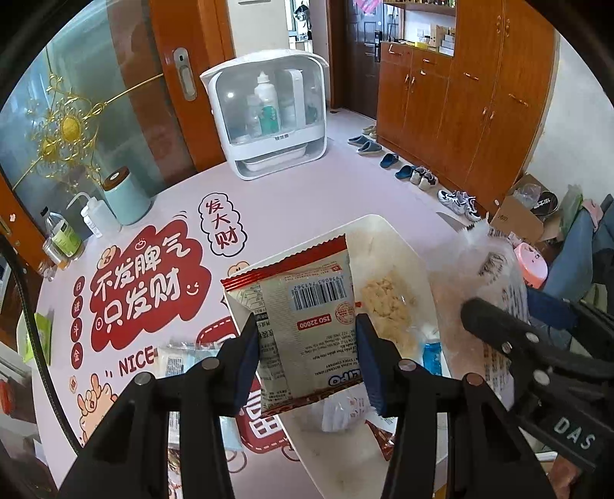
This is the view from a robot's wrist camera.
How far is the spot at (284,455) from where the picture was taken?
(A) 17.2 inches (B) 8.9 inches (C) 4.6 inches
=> (B) 8.9 inches
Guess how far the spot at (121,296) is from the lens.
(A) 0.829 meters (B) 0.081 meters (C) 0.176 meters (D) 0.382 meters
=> (D) 0.382 meters
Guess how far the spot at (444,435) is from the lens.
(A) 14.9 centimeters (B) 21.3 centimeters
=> (B) 21.3 centimeters
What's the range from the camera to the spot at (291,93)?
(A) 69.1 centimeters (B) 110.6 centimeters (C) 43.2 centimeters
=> (C) 43.2 centimeters
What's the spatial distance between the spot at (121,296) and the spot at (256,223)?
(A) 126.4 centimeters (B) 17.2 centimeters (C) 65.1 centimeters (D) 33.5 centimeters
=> (D) 33.5 centimeters
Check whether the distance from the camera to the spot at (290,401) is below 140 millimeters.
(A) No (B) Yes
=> (B) Yes
